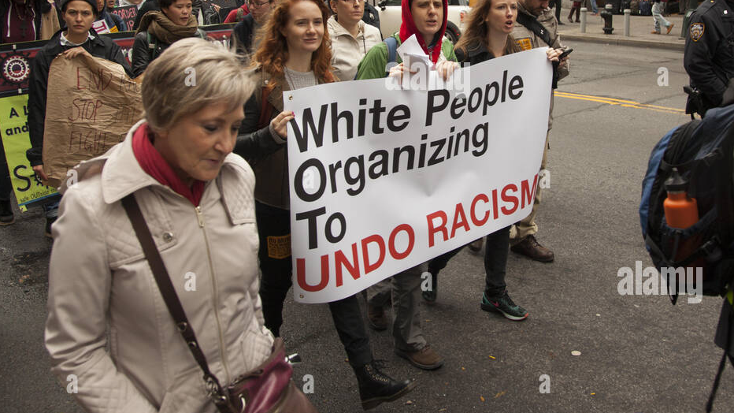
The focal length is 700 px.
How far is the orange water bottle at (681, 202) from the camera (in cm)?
202.0
